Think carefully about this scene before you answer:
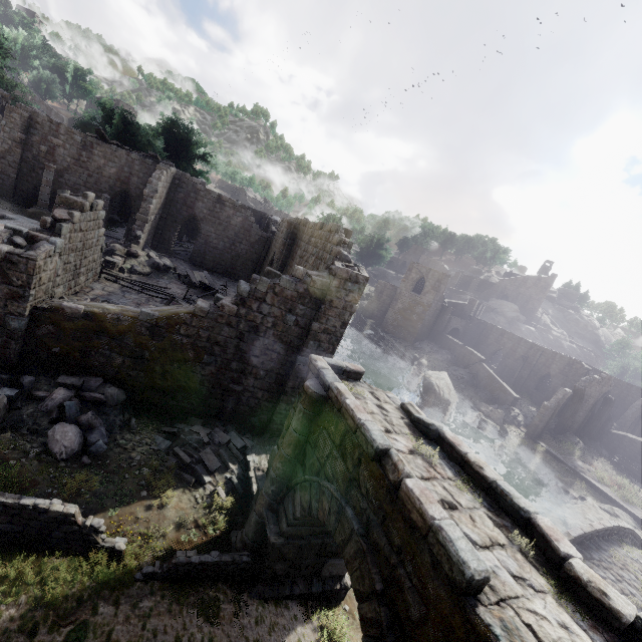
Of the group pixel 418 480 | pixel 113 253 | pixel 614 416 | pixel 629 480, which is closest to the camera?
pixel 418 480

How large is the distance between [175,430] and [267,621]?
237 inches

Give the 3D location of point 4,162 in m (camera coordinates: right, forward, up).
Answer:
(-22.68, 23.00, 11.39)

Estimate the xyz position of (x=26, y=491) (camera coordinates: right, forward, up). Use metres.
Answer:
(-6.72, 7.32, -3.88)

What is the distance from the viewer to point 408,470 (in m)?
4.89

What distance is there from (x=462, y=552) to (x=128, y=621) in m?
6.45

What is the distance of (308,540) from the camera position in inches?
299

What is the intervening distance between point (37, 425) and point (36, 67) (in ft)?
368

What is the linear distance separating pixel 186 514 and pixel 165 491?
0.88m

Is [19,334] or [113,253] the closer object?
[19,334]

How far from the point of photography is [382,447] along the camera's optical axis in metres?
5.38

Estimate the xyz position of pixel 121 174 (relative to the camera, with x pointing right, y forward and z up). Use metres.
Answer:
(-15.72, 25.34, 11.60)

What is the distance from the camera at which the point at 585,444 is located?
3397 cm

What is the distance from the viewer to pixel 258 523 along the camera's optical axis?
804cm

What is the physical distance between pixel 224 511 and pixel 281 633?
10.6 feet

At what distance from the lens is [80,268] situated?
1348cm

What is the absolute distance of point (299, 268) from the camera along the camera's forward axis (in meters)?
11.3

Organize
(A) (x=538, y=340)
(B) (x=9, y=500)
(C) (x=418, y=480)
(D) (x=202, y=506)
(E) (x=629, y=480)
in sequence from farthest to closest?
(A) (x=538, y=340) > (E) (x=629, y=480) > (D) (x=202, y=506) > (B) (x=9, y=500) > (C) (x=418, y=480)

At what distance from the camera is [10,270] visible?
8.87 meters

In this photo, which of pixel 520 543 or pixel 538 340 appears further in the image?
pixel 538 340

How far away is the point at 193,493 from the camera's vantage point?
9.55 metres

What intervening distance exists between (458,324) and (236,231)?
38259 millimetres

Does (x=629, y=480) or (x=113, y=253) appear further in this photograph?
(x=629, y=480)
